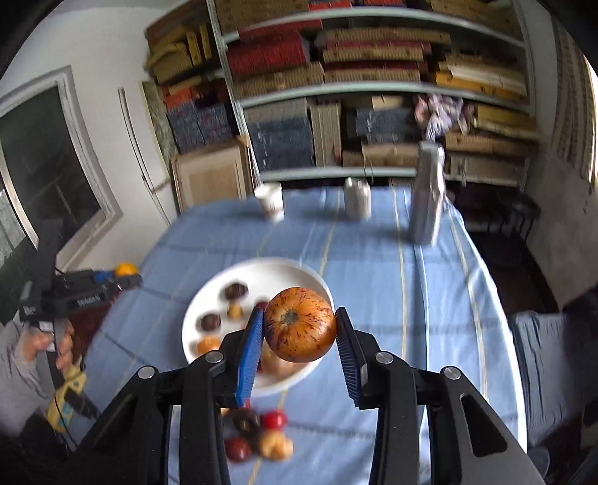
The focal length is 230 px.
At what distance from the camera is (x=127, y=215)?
1.21 meters

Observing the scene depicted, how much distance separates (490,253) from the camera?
1160 mm

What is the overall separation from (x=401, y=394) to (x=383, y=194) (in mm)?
650

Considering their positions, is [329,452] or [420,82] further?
[420,82]

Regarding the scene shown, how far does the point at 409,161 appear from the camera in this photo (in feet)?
3.96

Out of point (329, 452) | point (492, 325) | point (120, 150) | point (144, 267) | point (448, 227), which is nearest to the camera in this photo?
point (329, 452)

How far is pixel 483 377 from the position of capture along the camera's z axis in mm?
207

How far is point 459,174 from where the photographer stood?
1080 mm

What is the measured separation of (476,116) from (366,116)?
2.132 feet

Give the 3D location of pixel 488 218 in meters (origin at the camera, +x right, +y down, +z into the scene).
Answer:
(1.330, -0.193, 1.235)

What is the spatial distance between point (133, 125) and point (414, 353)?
1.79 metres

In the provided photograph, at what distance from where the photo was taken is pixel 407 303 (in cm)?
35.0

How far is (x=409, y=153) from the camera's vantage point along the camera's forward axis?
1181 millimetres

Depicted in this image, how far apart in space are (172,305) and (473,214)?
170.3 cm

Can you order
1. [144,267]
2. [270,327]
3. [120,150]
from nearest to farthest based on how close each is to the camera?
[270,327], [144,267], [120,150]

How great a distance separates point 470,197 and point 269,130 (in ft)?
4.42

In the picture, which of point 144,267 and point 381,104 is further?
point 381,104

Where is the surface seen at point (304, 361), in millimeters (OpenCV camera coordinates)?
(3, 59, 105)

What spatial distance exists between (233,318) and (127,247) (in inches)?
51.63

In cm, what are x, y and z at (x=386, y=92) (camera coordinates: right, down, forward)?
(50.5, -89.2, 109.1)

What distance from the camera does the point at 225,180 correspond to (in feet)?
4.68

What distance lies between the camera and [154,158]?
1360mm

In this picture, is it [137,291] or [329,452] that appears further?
[137,291]
